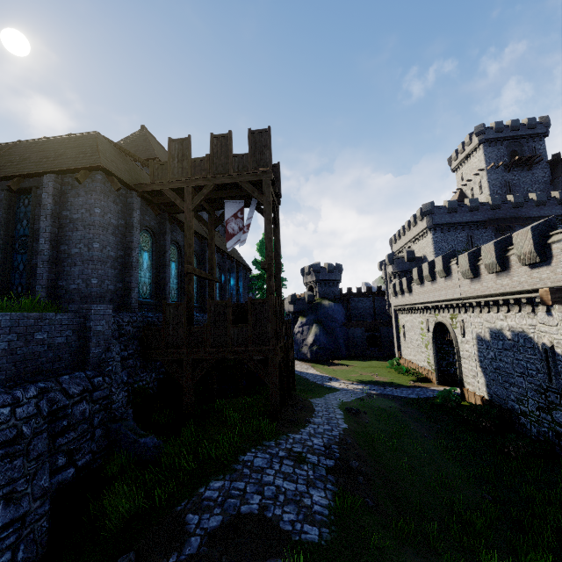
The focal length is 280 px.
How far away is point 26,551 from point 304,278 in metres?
54.7

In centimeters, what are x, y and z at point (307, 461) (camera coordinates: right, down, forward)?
(83, 561, 874)

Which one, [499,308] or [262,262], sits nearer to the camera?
[262,262]

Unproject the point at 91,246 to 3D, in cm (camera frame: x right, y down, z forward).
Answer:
(-784, -144, 1165)

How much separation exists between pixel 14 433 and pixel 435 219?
48176 millimetres

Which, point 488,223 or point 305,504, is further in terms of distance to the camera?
point 488,223

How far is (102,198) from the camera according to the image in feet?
39.8

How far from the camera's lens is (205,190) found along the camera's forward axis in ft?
43.9

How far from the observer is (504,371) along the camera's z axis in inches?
721

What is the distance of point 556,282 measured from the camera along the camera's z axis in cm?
1343

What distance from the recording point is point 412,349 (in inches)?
1417

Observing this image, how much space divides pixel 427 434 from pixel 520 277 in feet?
34.3

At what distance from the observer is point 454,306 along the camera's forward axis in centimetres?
2364

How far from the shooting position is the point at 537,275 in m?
14.5

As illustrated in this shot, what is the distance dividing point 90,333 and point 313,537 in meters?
9.02

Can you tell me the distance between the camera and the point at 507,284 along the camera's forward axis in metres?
16.8

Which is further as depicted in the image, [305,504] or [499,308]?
[499,308]

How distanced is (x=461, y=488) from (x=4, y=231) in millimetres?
21706

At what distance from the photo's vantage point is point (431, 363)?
98.4 feet

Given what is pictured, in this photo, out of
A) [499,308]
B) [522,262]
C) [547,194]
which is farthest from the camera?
[547,194]

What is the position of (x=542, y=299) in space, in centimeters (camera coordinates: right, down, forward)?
(537, 37, 578)

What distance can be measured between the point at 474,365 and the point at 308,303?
3285 cm

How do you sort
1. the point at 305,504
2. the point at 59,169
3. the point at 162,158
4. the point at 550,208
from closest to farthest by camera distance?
the point at 305,504 < the point at 59,169 < the point at 162,158 < the point at 550,208
